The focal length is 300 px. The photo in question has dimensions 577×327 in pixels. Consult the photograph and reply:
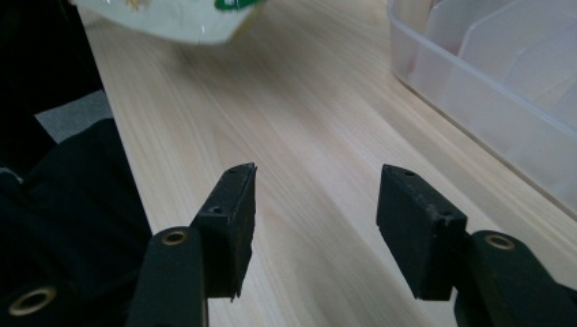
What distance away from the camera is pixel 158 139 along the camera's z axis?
23.5 centimetres

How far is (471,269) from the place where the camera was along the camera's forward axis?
63 millimetres

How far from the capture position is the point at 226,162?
0.687 ft

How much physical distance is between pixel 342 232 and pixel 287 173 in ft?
0.172

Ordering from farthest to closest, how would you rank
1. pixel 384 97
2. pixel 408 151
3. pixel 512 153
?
1. pixel 384 97
2. pixel 408 151
3. pixel 512 153

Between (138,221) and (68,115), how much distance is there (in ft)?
4.408

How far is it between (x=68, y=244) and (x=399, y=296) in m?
0.256

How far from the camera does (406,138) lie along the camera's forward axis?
0.627 ft

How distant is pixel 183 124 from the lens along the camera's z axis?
0.783 ft

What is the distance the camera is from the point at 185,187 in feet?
0.673

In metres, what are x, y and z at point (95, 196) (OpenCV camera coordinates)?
(-0.180, 0.031, 0.275)

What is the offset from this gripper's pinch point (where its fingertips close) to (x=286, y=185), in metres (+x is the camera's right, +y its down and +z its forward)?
(-0.010, 0.008, 0.078)

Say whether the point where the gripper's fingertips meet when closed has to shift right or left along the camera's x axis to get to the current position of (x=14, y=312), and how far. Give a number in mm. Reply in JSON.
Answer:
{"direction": "left", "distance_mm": 57}

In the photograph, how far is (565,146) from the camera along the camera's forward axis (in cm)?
12.3

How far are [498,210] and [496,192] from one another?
11 millimetres

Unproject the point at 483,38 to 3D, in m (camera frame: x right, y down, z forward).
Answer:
(0.102, -0.065, 0.153)

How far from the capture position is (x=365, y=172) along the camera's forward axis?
0.184 metres

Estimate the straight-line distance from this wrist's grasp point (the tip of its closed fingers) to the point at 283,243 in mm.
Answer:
71

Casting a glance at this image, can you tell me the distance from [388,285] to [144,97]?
9.71 inches

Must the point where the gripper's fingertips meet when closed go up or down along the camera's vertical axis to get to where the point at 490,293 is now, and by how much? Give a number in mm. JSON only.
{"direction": "down", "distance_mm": 17}

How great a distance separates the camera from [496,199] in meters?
0.160

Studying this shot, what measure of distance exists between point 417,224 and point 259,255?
0.113 meters

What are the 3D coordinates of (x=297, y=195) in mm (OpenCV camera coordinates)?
(6, 20, 185)

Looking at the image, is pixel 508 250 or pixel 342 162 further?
pixel 342 162

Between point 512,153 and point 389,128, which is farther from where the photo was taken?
point 389,128

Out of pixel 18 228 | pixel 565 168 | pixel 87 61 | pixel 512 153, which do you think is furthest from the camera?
pixel 87 61

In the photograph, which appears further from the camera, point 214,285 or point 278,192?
point 278,192
